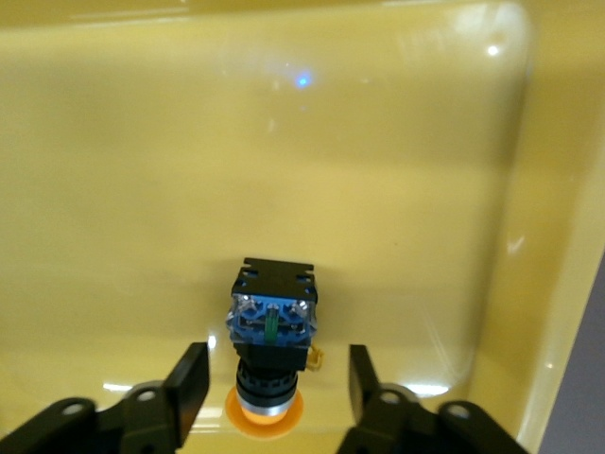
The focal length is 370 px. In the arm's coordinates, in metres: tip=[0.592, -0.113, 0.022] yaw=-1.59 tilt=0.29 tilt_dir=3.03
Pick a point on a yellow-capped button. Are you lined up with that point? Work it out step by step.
Yellow-capped button: at (272, 323)
Where the gripper would land: (280, 361)
Offset right in the image ≈ -0.003 m
Offset up in the image ≈ 0.027 m
Image right, in the arm's axes = (cos(yaw), sin(yaw)) = (cos(-1.59), sin(-1.59)) = (-0.019, -1.000)
Image up, in the arm's axes = (-sin(yaw), cos(yaw)) = (1.000, -0.019)
Move = offset right × image right + offset up × image up = -0.003 × (-0.019, -1.000) + 0.027 × (1.000, -0.019) = (0.027, 0.002) m
New position = tip + move = (0.592, -0.113) + (0.027, 0.002) = (0.619, -0.111) m
Length of the move = √(0.027² + 0.002²) = 0.027 m
Lined up (within 0.02 m)? 0.027 ≥ 0.02, so no
